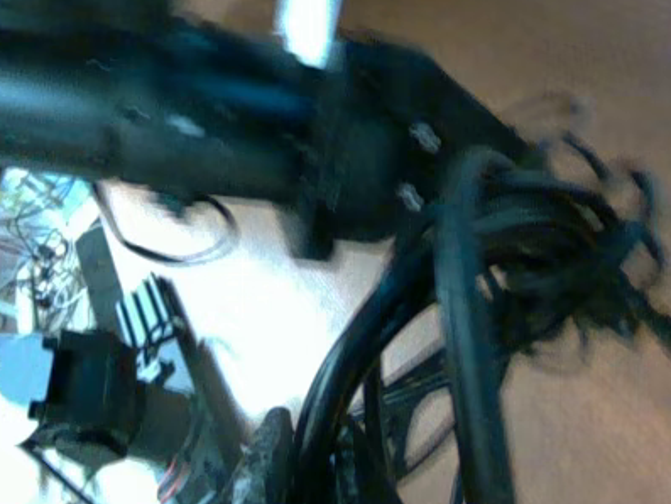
The scene depth at the surface at 413,208 is 18.1 centimetres.
Going straight from the surface at 441,60 to the surface at 156,349 covers 40.7 centimetres.
The scene depth at the surface at 156,349 is 54.7 centimetres.
From the camera, the surface at 213,376 is more distant than the surface at 65,415 by 16.5 centimetres.
The range from the camera to the surface at 271,284 is 53.8 centimetres.
The distance from the camera to the surface at 441,60 comes out to 54.7 centimetres.
